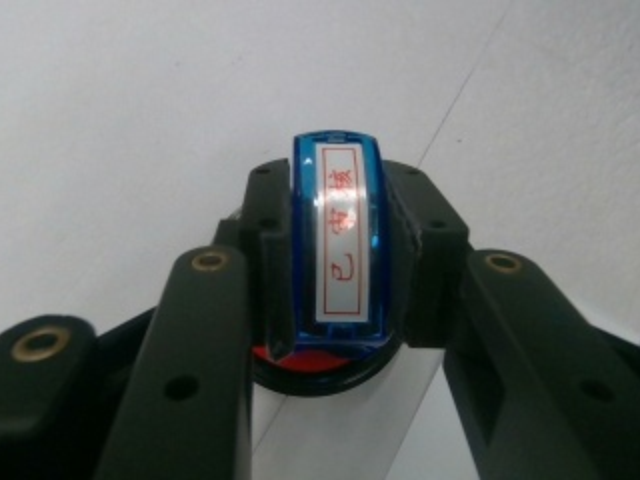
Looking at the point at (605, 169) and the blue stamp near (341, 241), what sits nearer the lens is the blue stamp near (341, 241).
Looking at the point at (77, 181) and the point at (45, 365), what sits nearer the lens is the point at (45, 365).
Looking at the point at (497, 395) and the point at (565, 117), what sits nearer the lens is the point at (497, 395).
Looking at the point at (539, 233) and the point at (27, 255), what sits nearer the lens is the point at (27, 255).
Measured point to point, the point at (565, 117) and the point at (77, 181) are 0.198 metres apart.
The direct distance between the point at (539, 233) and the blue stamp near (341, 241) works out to 0.109 metres.
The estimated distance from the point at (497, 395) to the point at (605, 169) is 0.148 metres.
